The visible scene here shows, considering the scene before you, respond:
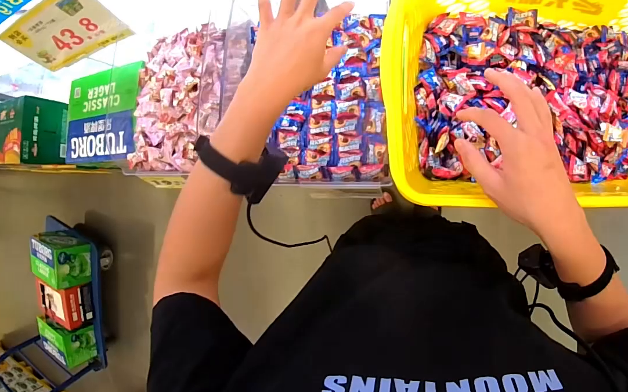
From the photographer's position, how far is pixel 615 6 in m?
0.32

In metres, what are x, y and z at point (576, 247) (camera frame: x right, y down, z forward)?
(0.241, 0.057, 0.266)

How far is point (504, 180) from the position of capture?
28.4 cm

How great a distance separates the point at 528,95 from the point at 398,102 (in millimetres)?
131

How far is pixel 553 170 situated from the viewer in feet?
0.86

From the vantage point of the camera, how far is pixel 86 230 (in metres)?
2.11

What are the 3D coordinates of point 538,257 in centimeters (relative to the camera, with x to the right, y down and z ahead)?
(24.8, 7.8, 34.1)

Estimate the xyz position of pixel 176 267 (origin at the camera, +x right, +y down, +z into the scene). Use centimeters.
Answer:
(-14.8, 7.8, 35.4)

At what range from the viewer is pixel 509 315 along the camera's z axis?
0.920ft

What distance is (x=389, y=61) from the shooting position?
1.115 ft

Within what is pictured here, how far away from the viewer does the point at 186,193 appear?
35.9 cm

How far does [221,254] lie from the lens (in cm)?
39.4

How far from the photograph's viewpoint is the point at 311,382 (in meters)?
0.24
